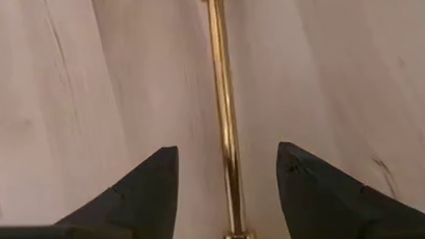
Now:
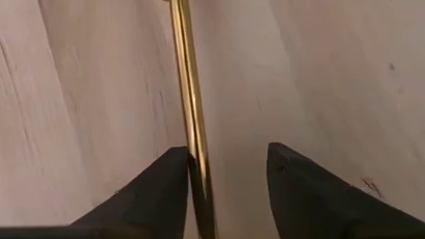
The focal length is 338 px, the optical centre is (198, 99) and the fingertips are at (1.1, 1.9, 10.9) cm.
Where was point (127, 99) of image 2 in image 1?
[167, 86]
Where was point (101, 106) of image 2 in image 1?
[144, 91]
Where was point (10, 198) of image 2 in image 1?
[61, 170]
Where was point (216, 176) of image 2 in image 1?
[243, 158]
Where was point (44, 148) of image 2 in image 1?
[91, 126]
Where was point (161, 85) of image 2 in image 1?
[198, 75]
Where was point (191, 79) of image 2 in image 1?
[225, 79]
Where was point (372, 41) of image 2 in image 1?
[384, 38]
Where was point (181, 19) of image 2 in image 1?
[217, 20]
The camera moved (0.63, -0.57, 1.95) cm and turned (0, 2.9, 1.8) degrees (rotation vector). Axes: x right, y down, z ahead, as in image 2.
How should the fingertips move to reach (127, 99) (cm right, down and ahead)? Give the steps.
In image 1: (167, 86)
Lens distortion: small
With the camera's turn undone = (167, 86) rotated by (0, -2.9, -1.8) degrees = (149, 87)
Shift in x = 149 − 127 = 22 px
Pixels from centre = 149 − 198 = -49 px
Depth = (focal length × move right − pixels from centre × move ahead) ÷ shift = (338 × 0.63 − (-49) × 1.95) ÷ 22 = (212.94 − (-95.55)) ÷ 22 = 308.49 ÷ 22 = 14.0 cm
Right of the camera = (x − centre x) × depth ÷ focal length = (127 − 198) × 14.0 ÷ 338 = -2.9 cm
Down from the camera = (y − centre y) × depth ÷ focal length = (99 − 99) × 14.0 ÷ 338 = 0.0 cm
From the fingertips = (right, down, depth) − fingertips = (-2.9, 0.0, 14.0) − (1.1, 1.9, 10.9) = (-4.0, -1.9, 3.1) cm
Would closing now pinch that exact spot? no
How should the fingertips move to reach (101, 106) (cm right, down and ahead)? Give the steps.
In image 1: (144, 91)
Lens distortion: small
With the camera's turn undone = (144, 91) rotated by (0, -2.9, -1.8) degrees = (126, 93)
Shift in x = 126 − 101 = 25 px
Pixels from centre = 126 − 198 = -72 px
Depth = (focal length × move right − pixels from centre × move ahead) ÷ shift = (338 × 0.63 − (-72) × 1.95) ÷ 25 = (212.94 − (-140.4)) ÷ 25 = 353.34 ÷ 25 = 14.1 cm
Right of the camera = (x − centre x) × depth ÷ focal length = (101 − 198) × 14.1 ÷ 338 = -4.0 cm
Down from the camera = (y − centre y) × depth ÷ focal length = (106 − 99) × 14.1 ÷ 338 = 0.3 cm
From the fingertips = (right, down, depth) − fingertips = (-4.0, 0.3, 14.1) − (1.1, 1.9, 10.9) = (-5.1, -1.6, 3.2) cm
Would closing now pinch that exact spot? no
